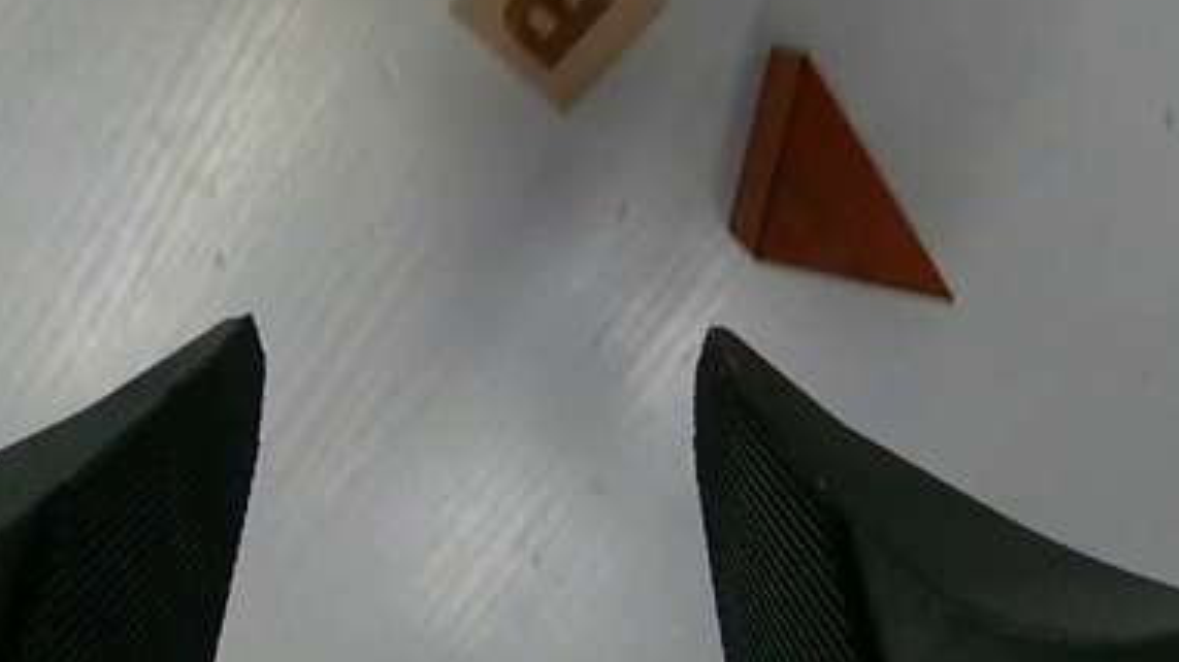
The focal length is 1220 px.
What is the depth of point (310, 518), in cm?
27.5
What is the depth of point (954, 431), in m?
0.273
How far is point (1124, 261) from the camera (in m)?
0.267
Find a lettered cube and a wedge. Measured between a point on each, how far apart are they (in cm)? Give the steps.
Lettered cube: pixel (555, 4), depth ≈ 22.7 cm
Wedge: pixel (833, 184), depth ≈ 23.5 cm
Offset across the image ≈ 6.4 cm
Depth offset = 23.5 - 22.7 = 0.8 cm
Total distance = √(offset across the image² + depth offset²) = √(6.4² + 0.8²) = 6.4 cm
